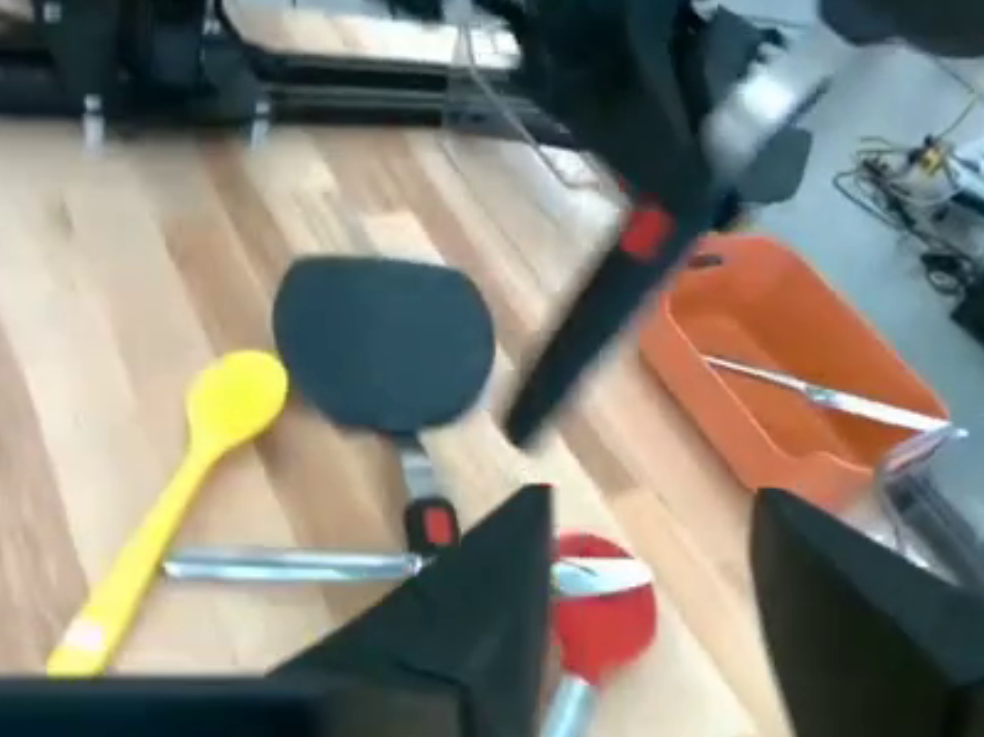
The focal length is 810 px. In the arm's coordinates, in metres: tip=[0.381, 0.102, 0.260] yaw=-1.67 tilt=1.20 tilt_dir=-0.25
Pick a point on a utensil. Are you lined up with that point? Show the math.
Utensil: at (242, 383)
Where the gripper would land if lowered vertically: below the image
Offset right in the image ~ -0.103 m
Offset up in the image ~ 0.239 m
Image right, in the arm's axes = (cos(yaw), sin(yaw)) = (cos(-1.67), sin(-1.67)) = (-0.099, -0.995)
Image up, in the arm's axes = (-sin(yaw), cos(yaw)) = (0.995, -0.099)
Move = offset right * image right + offset up * image up = -0.103 * (-0.099, -0.995) + 0.239 * (0.995, -0.099) = (0.248, 0.079) m
Goal = tip + move = (0.381, 0.102) + (0.248, 0.079) = (0.629, 0.181) m
Length of the move = sqrt(0.248**2 + 0.079**2) = 0.260 m
Lined up (within 0.02 m)? 0.260 >= 0.02, so no
